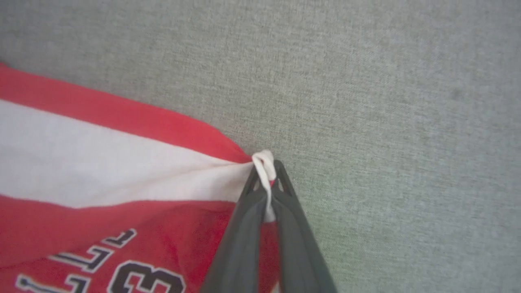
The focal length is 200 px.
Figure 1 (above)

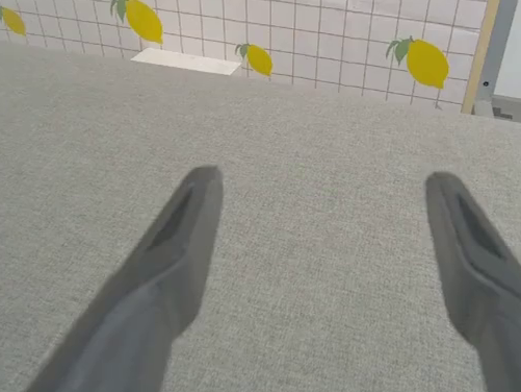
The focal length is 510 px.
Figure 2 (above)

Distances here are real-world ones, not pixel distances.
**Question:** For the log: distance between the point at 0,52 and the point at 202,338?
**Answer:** About 440 mm apart.

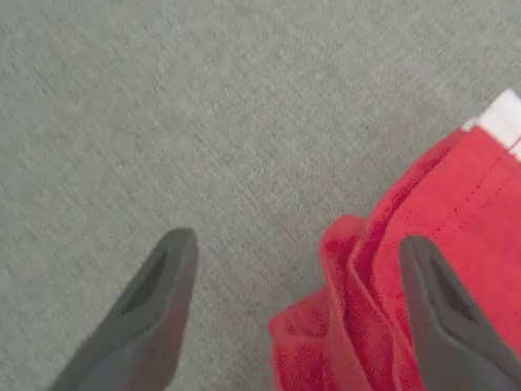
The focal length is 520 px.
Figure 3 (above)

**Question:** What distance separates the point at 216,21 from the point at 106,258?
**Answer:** They're about 100 mm apart.

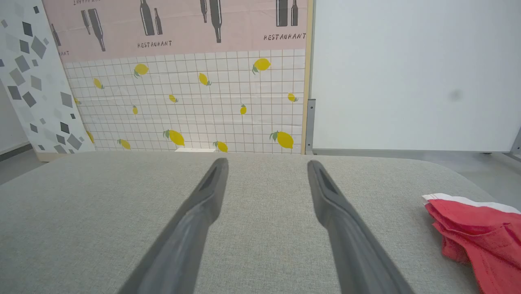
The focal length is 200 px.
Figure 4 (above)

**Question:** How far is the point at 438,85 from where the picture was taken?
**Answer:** I'd say 940 mm.

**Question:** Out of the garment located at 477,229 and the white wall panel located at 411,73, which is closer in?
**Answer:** The garment is closer.

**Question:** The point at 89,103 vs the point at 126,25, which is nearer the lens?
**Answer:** The point at 126,25 is nearer the lens.

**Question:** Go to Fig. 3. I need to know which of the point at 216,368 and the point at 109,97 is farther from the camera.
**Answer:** The point at 109,97.

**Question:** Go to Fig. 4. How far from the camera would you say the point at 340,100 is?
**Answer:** Looks like 1036 mm.

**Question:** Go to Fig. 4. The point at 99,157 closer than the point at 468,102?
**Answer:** yes

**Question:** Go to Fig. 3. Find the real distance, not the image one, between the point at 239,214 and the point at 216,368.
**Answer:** About 51 mm.

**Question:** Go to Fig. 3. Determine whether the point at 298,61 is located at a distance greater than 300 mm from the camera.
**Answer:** no

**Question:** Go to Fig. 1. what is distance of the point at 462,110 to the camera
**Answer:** Roughly 109 mm from the viewpoint.

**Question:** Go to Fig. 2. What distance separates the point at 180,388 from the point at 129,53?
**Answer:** Just about 1016 mm.

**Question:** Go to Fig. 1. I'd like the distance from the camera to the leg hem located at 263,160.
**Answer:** Its depth is about 91 mm.

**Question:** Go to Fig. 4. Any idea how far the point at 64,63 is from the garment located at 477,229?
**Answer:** 1614 mm or so.

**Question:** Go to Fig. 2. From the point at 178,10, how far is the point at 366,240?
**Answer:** Just about 857 mm.

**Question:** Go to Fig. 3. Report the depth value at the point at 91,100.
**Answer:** I'd say 197 mm.

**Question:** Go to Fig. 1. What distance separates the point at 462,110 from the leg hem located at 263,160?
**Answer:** approx 116 mm

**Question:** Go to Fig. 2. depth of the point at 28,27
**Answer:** Approximately 1197 mm.

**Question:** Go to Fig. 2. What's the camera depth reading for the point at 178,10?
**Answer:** I'd say 1035 mm.

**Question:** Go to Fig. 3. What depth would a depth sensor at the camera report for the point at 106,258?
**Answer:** The camera is 180 mm from the point at 106,258.

